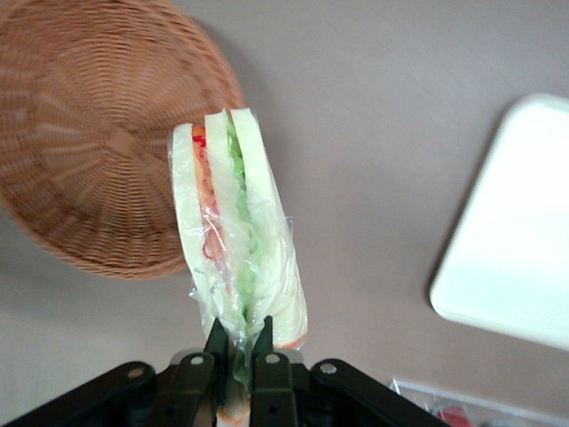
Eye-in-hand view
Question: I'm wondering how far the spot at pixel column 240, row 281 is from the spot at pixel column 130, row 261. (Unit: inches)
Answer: 12 in.

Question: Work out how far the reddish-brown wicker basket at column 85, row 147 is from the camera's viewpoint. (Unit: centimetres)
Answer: 38 cm.

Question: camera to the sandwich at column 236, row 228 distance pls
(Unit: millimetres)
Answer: 142 mm.

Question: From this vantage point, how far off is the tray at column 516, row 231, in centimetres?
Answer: 39 cm.

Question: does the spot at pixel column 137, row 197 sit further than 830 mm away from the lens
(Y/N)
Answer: N.

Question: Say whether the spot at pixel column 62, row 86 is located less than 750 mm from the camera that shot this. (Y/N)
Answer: Y.

